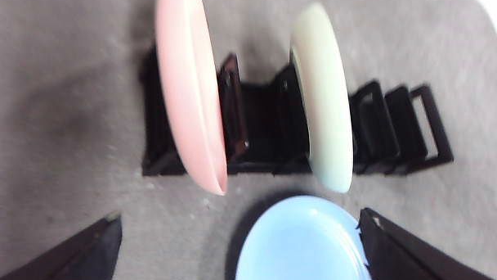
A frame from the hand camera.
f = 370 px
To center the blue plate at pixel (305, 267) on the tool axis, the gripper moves 7.1 centimetres right and 21.9 centimetres down.
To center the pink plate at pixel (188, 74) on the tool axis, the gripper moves 3.7 centimetres left and 1.9 centimetres up.
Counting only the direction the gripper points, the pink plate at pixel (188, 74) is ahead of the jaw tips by 14.6 centimetres.
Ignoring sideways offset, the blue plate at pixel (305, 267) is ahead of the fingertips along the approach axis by 23.5 centimetres.
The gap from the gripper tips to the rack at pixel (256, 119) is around 33.5 centimetres.
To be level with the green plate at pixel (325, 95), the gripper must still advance 19.8 centimetres.
